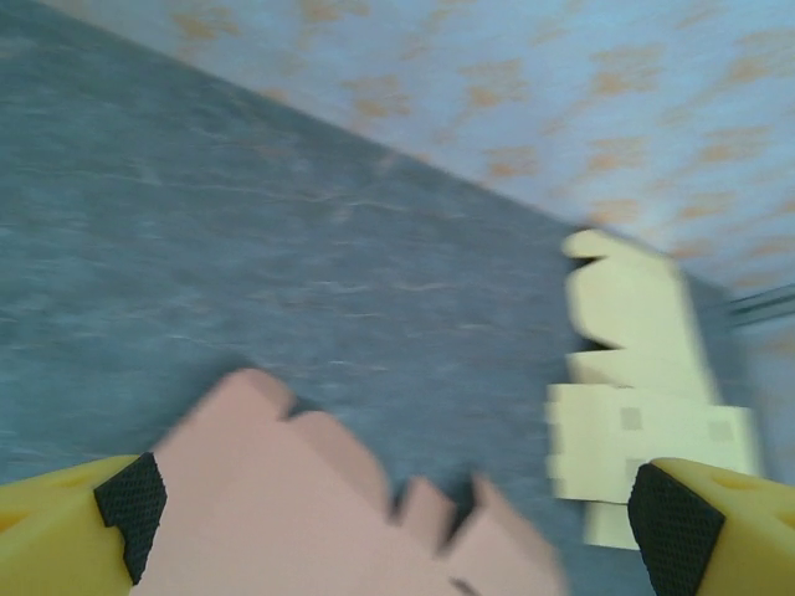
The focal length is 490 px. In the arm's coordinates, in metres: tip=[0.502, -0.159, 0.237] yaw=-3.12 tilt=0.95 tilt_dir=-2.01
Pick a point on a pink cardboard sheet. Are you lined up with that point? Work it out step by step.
Pink cardboard sheet: at (312, 509)
Spot straight below the gripper: (196, 485)
Offset right in the image ≈ 0.069 m
Offset up in the image ≈ -0.013 m
Image right, in the arm's axes = (cos(yaw), sin(yaw)) = (cos(-3.12), sin(-3.12)) = (-1.000, -0.022)
Image up, in the arm's axes = (-sin(yaw), cos(yaw)) = (0.022, -1.000)
Move = offset right * image right + offset up * image up = 0.069 * (-1.000, -0.022) + (-0.013) * (0.022, -1.000) = (-0.069, 0.011) m
New position = tip + move = (0.502, -0.159) + (-0.069, 0.011) = (0.433, -0.148) m
Length of the move = sqrt((-0.069)^2 + 0.011^2) = 0.070 m
Lined up (within 0.02 m)? 0.070 >= 0.02, so no
